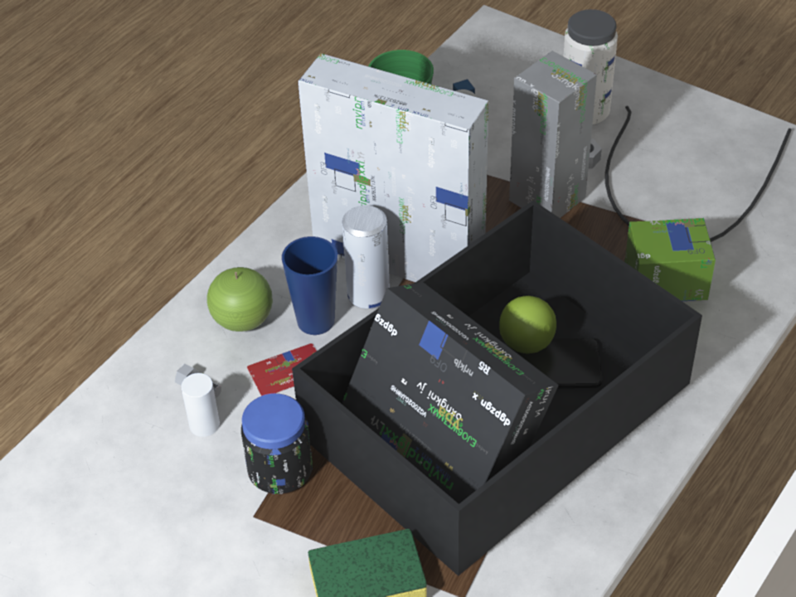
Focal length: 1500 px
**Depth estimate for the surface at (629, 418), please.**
1.69 metres.

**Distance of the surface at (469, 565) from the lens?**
1.60 metres.

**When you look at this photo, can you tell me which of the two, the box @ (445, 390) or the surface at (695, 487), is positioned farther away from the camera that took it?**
The surface at (695, 487).

